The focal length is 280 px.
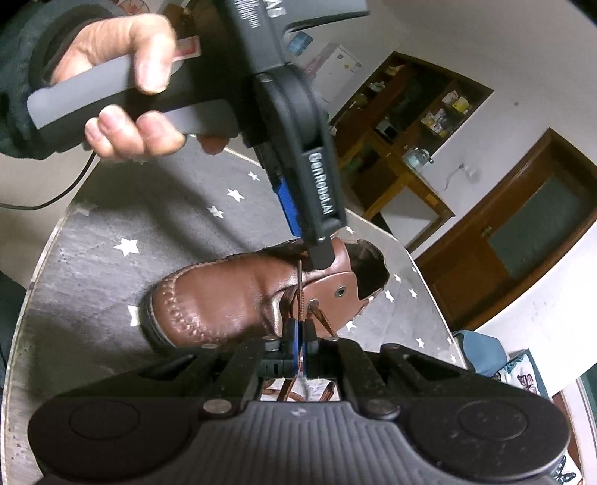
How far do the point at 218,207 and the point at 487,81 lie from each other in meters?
3.289

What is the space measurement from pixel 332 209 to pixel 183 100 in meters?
0.111

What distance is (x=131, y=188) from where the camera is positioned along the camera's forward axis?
0.267 metres

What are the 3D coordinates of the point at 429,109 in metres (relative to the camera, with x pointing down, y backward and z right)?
(-1.801, -2.740, 1.586)

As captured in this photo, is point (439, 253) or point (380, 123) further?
point (380, 123)

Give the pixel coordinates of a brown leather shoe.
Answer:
(223, 294)

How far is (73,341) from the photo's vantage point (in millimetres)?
140

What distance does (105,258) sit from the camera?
199 millimetres

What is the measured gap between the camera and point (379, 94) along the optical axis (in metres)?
3.596

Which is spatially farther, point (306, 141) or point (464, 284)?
point (464, 284)

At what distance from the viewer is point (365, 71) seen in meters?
3.650

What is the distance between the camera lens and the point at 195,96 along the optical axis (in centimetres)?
13.6

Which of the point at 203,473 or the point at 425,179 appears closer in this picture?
the point at 203,473

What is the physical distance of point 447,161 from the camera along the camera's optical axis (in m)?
2.348

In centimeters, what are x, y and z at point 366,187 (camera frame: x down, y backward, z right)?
(-85.7, -322.6, 82.7)

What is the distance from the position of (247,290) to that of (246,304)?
0.038ft

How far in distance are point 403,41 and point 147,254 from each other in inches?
197.42

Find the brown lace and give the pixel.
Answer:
(299, 295)

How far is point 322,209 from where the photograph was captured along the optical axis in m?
0.157

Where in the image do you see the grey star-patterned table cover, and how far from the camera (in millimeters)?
(111, 223), 224 millimeters
